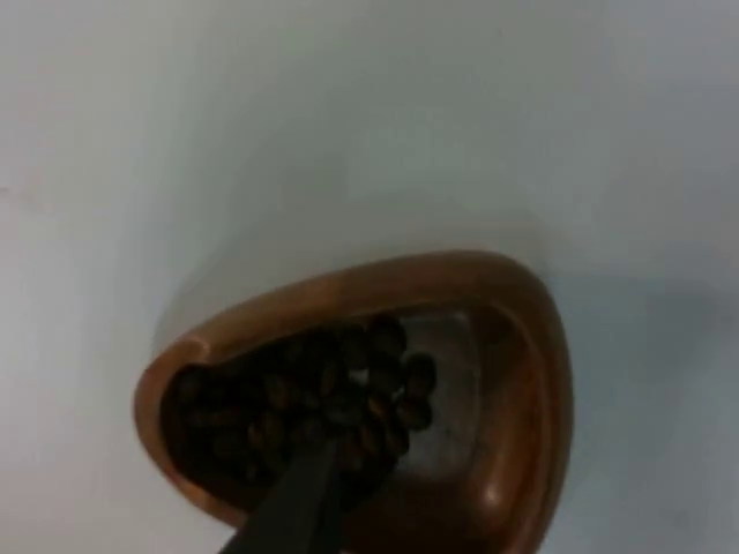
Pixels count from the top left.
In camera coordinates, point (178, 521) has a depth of 18 cm.
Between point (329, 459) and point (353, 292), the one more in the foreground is point (329, 459).
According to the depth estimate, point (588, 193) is 16 cm from the camera.
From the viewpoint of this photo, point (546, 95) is 16 cm away.
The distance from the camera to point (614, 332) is 17 cm.
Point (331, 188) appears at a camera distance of 16 cm.
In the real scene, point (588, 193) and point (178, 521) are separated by 13 cm, point to point.
